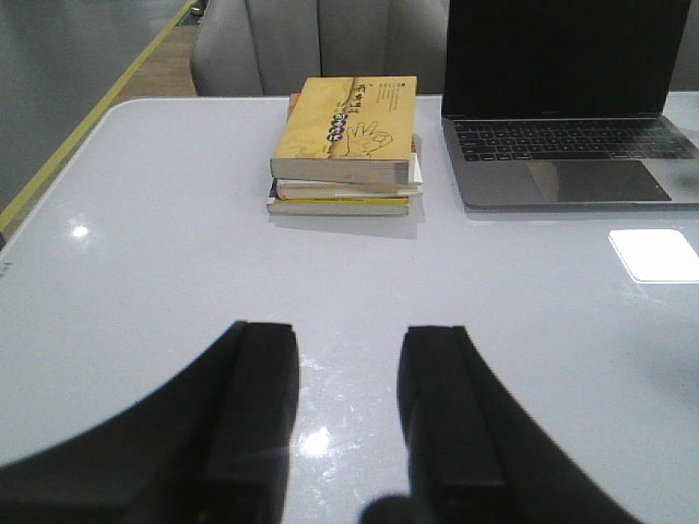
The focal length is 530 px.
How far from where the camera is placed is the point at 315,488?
13.78 inches

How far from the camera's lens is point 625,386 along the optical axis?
40.7 cm

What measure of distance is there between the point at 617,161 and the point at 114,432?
680 millimetres

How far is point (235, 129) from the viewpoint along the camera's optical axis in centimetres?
73.7

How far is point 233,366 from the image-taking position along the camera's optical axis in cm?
9.6

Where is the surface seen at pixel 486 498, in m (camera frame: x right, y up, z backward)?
(0.017, -0.033, -0.068)

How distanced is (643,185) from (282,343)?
0.609m

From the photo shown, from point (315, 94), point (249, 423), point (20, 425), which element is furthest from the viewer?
point (315, 94)

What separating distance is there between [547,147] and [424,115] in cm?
18.0

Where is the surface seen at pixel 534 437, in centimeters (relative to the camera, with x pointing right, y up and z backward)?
(2.7, -2.9, -8.0)

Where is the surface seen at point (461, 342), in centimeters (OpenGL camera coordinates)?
(2.2, -2.1, -10.7)

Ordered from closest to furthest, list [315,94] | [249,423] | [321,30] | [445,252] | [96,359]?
[249,423], [96,359], [445,252], [315,94], [321,30]

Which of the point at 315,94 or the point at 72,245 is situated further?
the point at 315,94

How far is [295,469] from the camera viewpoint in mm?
359

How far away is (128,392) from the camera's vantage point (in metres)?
0.408

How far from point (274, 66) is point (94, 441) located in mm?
1038

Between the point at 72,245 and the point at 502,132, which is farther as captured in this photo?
the point at 502,132

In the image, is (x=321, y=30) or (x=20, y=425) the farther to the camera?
(x=321, y=30)

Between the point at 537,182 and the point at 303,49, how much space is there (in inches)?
24.02

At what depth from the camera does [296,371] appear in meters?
0.105

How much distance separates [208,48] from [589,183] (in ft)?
2.187

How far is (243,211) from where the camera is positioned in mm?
588

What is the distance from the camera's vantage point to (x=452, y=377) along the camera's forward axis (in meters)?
0.094
